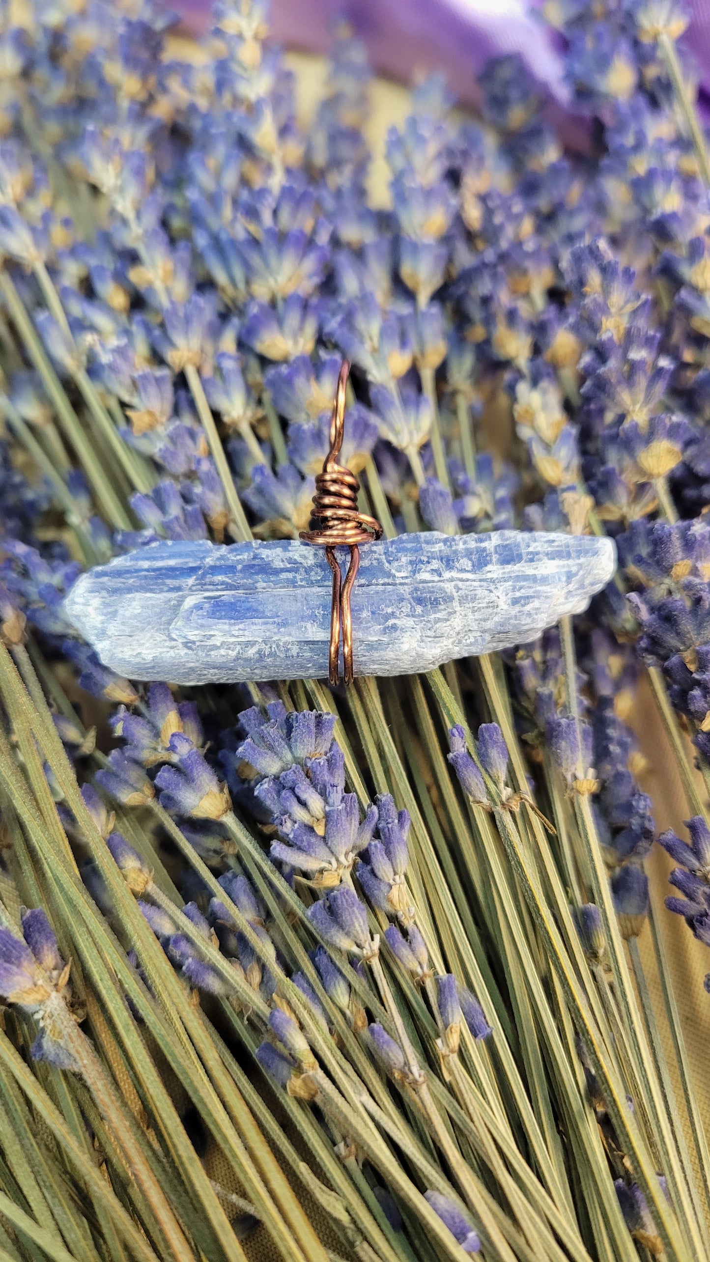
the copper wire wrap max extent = 2.9 centimeters.
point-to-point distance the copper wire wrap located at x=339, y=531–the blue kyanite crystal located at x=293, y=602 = 0.8 centimeters.
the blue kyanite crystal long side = 4.9 centimeters.
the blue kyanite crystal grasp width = 1.1 centimeters.
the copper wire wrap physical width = 0.7 centimeters.
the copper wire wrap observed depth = 9.6 centimeters.
